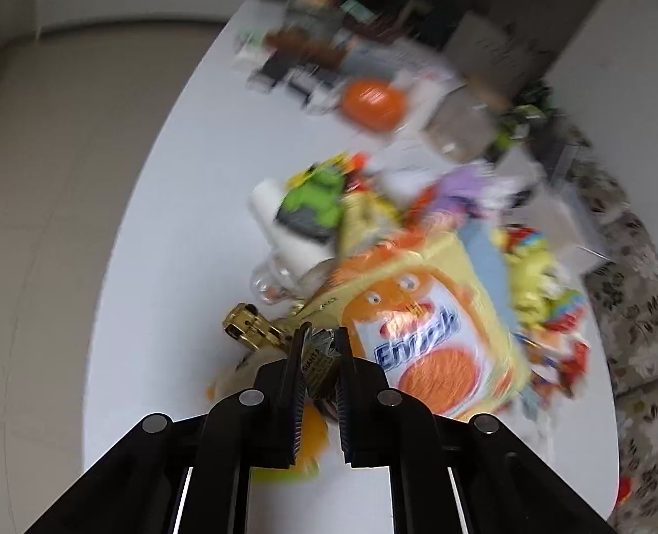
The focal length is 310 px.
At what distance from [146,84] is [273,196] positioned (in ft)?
6.09

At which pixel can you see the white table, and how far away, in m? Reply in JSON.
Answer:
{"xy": [198, 199], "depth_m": 0.304}

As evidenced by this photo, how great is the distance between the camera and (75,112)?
1.14 meters

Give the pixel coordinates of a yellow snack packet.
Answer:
[432,341]

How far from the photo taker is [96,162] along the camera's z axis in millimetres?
1055

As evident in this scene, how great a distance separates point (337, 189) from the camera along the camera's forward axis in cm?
25.3

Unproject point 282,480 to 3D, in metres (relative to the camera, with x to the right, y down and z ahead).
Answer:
(-0.035, 0.166, 0.200)

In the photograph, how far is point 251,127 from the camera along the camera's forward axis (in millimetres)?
392

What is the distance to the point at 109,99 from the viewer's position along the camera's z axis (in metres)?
1.26

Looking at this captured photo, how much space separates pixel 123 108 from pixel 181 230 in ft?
5.25

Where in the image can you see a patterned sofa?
(650, 316)

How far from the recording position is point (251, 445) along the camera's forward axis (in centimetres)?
6.2

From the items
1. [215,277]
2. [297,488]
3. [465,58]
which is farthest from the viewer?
[465,58]

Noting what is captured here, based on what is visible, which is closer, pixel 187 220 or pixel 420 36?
pixel 187 220

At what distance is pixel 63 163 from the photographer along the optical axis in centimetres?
98.2

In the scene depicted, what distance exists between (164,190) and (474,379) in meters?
0.32

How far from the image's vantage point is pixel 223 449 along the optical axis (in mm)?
56

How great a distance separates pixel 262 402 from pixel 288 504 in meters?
0.19

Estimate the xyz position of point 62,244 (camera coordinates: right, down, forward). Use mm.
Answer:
(-990, -83, 847)

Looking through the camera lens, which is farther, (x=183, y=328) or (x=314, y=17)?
(x=314, y=17)
